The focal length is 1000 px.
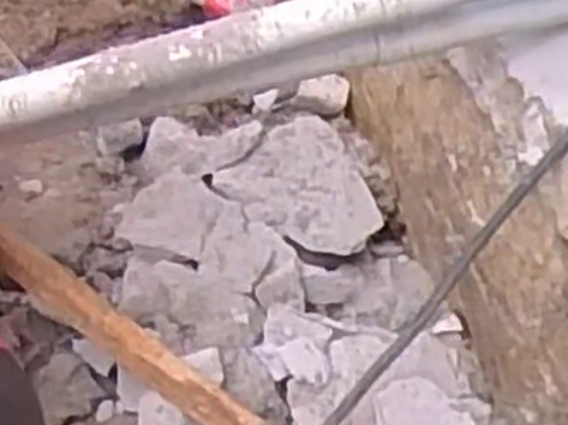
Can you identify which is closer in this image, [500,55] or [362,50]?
[362,50]

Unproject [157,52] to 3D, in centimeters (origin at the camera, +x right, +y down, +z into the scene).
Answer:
(-7.9, -10.0, 61.5)

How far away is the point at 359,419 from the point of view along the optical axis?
0.750m

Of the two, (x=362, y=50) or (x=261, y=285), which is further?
(x=261, y=285)

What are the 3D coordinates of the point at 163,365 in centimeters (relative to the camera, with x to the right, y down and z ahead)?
(-8.5, 10.8, 70.9)

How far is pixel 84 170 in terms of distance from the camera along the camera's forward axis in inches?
35.60

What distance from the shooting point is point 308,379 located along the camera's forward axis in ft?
2.479

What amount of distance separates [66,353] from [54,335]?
19mm

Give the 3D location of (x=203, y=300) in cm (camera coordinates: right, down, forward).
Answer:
(-6.5, 7.0, 80.3)

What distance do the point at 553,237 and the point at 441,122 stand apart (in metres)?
0.180

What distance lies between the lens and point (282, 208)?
858 millimetres

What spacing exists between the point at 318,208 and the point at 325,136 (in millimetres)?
85

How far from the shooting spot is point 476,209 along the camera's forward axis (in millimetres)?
812

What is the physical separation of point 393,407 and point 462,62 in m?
0.272

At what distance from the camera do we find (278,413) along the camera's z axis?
2.550 feet

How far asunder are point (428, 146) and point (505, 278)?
0.525ft

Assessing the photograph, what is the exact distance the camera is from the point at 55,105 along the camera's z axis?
1.995 feet

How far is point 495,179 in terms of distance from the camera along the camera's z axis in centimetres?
76.8

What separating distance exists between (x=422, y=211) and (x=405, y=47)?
0.783ft

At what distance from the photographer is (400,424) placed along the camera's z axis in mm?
752
